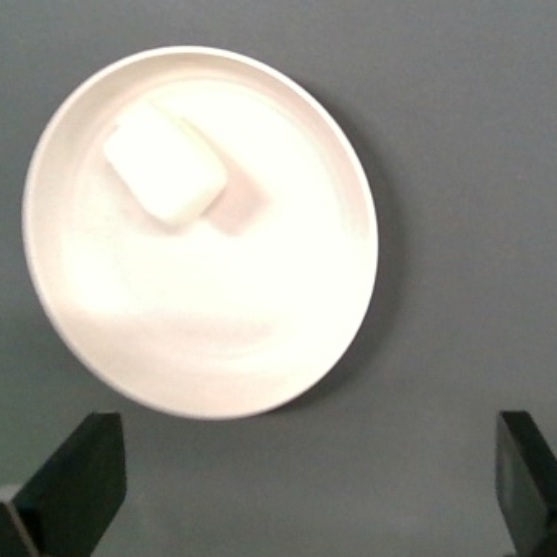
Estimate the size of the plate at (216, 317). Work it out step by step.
Actual size ≈ 19.5 cm
Edge pixels: (200, 48), (200, 416)
Apparent size = 416 - 48 = 368 px
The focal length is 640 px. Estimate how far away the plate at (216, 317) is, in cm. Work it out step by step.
Distance from the camera = focal length × actual size / apparent size = 640 × 19.5 / 368 = 33.9 cm
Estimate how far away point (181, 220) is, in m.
0.311
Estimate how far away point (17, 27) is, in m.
0.359
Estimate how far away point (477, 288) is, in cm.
33.3
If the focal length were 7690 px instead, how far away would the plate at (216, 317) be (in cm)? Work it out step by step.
Distance from the camera = focal length × actual size / apparent size = 7690 × 19.5 / 368 = 407.5 cm
